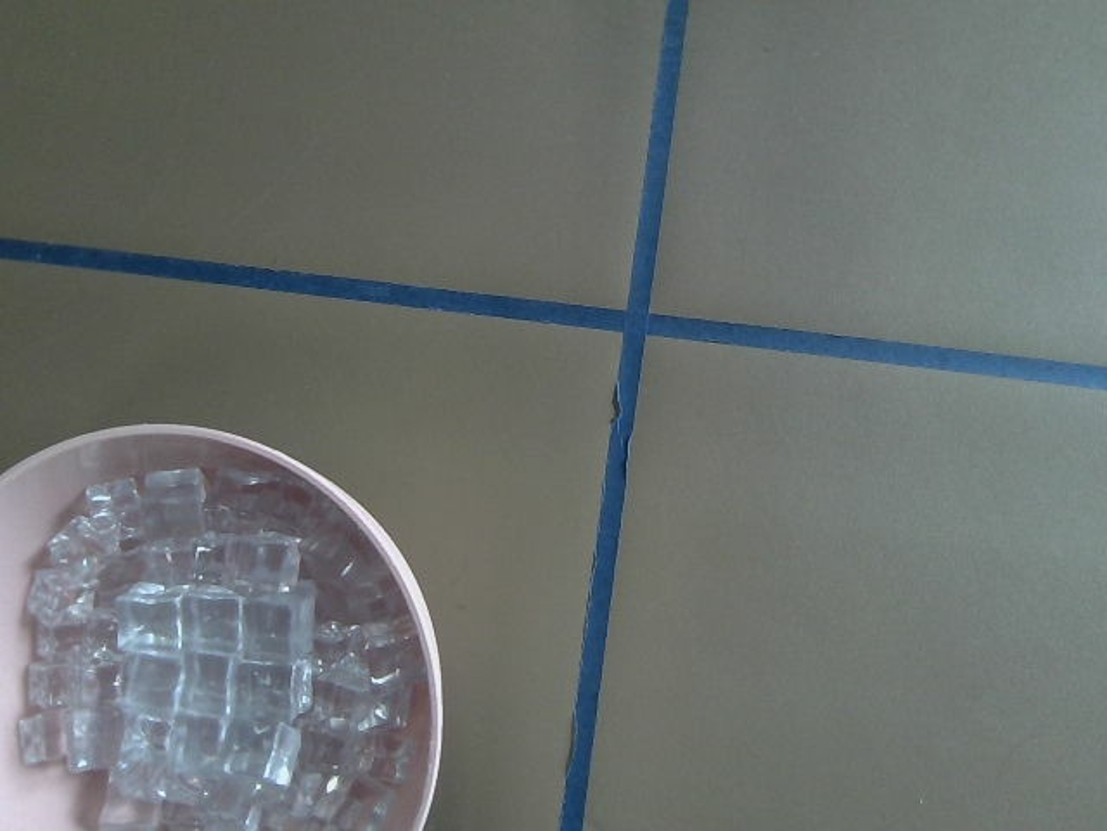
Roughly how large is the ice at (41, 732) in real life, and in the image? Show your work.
Actual span ~ 1.9 cm
Opposite edges: (39, 714), (46, 760)
Span in the image = sqrt((46 - 39)**2 + (760 - 714)**2) = 47 px
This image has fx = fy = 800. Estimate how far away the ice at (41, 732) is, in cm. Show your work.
Distance from the camera = focal length * actual span / span in the image = 800 * 1.9 / 47 = 32.3 cm
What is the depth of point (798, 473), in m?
0.36
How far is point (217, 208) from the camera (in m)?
0.38
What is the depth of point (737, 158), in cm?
37.0
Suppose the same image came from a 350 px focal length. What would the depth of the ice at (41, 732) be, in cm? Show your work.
Distance from the camera = focal length * actual span / span in the image = 350 * 1.9 / 47 = 14.1 cm
